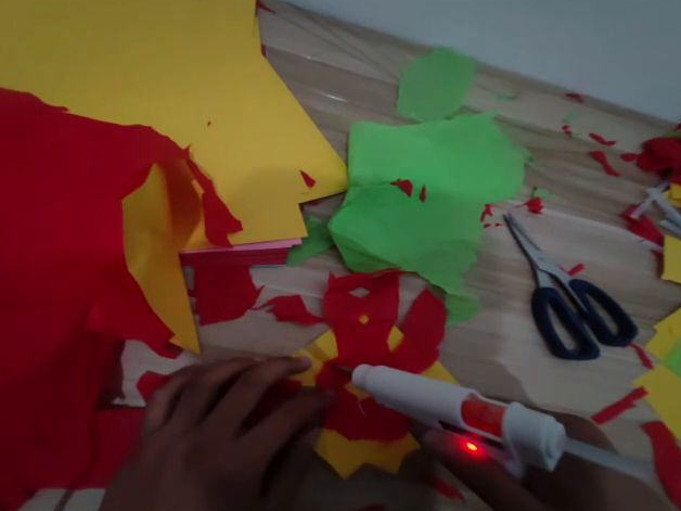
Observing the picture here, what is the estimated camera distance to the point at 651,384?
0.311m

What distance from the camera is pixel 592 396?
292mm

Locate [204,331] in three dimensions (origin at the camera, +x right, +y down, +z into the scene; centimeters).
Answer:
(-9.2, 6.8, 22.3)

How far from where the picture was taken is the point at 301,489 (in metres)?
0.192

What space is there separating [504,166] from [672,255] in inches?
8.28

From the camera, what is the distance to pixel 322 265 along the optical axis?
264 mm

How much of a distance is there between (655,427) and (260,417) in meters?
0.320

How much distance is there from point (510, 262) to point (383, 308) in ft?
0.462

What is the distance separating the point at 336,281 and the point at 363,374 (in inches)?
3.32

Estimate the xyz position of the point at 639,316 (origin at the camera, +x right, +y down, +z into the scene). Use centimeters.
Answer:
(26.9, 7.3, 33.4)

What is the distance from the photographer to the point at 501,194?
0.325 meters

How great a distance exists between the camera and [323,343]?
241 millimetres

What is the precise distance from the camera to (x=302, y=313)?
0.244 meters

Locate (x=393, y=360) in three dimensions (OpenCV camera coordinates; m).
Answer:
(0.037, 0.098, 0.245)

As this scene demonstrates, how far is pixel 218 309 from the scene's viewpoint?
0.230 meters

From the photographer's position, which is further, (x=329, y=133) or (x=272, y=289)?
(x=329, y=133)

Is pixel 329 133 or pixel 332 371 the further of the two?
pixel 329 133

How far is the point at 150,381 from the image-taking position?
0.660 feet

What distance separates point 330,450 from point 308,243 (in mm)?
180

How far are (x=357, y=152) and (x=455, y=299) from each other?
0.177 m
